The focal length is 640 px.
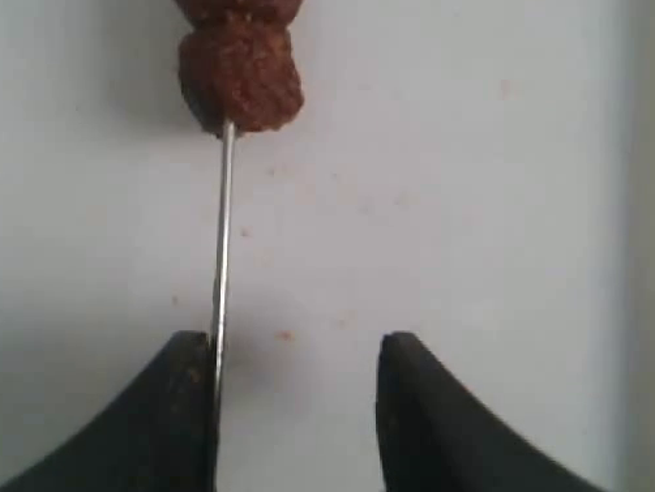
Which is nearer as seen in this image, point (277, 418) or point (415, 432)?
point (415, 432)

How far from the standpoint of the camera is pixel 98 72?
0.516ft

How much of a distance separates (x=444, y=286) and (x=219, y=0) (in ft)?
0.250

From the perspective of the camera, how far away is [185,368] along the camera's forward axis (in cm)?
9.9

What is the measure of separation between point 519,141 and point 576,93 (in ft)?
0.049

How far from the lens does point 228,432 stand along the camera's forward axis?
0.153 meters

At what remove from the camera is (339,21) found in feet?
0.477

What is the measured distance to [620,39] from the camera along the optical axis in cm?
13.6

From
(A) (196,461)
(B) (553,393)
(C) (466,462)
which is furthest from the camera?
(B) (553,393)

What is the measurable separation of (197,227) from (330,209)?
1.29 inches

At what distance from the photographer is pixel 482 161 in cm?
14.2

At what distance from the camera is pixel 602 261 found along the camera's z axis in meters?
0.139

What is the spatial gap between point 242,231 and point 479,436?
8.2 centimetres

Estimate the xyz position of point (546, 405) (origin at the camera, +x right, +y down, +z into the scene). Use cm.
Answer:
(4.6, 3.3, 14.2)

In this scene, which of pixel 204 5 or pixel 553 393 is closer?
pixel 204 5

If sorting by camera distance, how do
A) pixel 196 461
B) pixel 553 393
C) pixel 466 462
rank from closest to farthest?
pixel 466 462 → pixel 196 461 → pixel 553 393

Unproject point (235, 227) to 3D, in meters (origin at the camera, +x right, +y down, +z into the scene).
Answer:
(-0.022, -0.004, 0.152)

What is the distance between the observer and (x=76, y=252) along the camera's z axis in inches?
6.27

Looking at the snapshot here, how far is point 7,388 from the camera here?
16.3 cm

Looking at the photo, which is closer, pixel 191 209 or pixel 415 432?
pixel 415 432

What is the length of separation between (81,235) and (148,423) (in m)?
0.088

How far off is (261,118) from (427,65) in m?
0.047

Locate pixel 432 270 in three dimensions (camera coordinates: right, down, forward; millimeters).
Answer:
(23, 5, 145)
